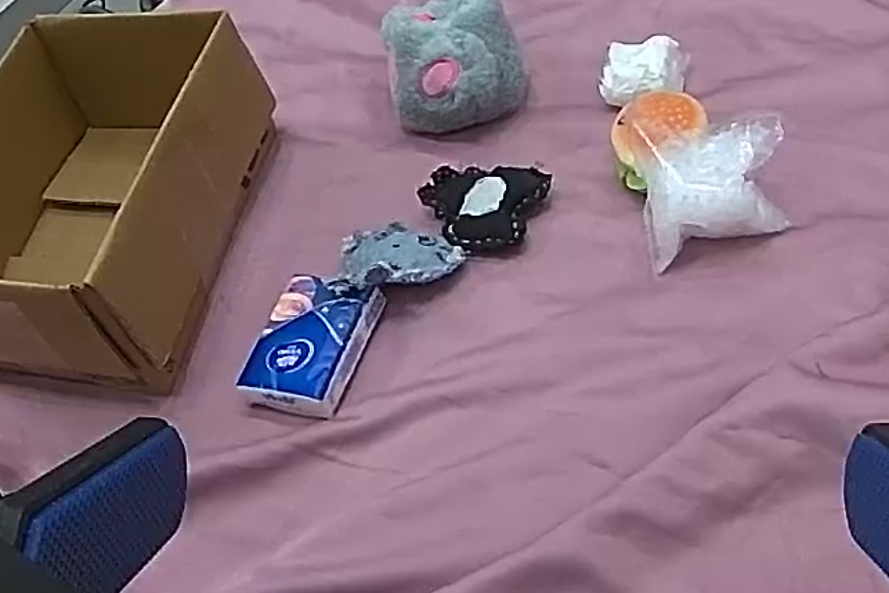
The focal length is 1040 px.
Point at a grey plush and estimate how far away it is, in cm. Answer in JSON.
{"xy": [454, 57], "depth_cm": 55.5}
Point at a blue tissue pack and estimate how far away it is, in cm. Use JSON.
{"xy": [300, 368], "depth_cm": 47.6}
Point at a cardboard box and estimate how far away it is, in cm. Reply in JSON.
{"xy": [62, 237], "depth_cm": 59.6}
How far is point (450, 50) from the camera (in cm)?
55.7
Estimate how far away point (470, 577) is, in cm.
37.9
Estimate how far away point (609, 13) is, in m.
0.645
